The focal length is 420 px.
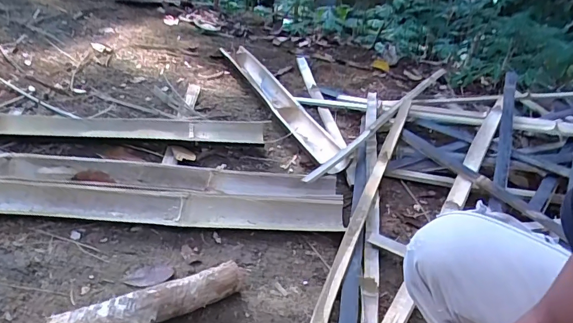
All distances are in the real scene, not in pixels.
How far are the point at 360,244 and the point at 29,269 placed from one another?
2.165ft

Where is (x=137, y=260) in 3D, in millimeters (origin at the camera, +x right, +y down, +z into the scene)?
(-303, 202, 857)

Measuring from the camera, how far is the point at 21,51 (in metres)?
1.57

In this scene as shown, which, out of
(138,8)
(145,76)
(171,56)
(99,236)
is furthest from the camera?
(138,8)

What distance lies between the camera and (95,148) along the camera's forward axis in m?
1.11

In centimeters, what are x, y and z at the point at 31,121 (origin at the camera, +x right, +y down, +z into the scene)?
(-67.7, -10.7, 112.4)

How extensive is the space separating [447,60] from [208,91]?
1.18m

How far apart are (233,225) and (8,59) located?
3.807 feet

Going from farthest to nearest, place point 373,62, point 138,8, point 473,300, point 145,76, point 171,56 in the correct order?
point 138,8 > point 373,62 > point 171,56 > point 145,76 > point 473,300

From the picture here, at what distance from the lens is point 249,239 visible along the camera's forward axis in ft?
3.02

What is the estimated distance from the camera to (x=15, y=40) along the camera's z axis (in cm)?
166.4

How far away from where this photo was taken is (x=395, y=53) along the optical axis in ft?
6.69

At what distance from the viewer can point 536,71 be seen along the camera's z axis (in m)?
1.88

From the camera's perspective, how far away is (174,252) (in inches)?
35.12

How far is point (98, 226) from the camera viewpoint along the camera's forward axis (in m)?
0.90

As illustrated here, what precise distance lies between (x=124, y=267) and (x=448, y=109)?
107.6cm

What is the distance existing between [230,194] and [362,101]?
66.7cm

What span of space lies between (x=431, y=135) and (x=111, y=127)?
3.118 ft

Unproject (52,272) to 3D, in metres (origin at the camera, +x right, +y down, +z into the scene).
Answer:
(-0.446, 0.212, 0.802)

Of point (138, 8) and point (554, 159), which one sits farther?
point (138, 8)

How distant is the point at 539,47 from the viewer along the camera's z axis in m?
1.90

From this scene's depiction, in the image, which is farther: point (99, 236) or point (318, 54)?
point (318, 54)

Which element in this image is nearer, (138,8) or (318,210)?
(318,210)
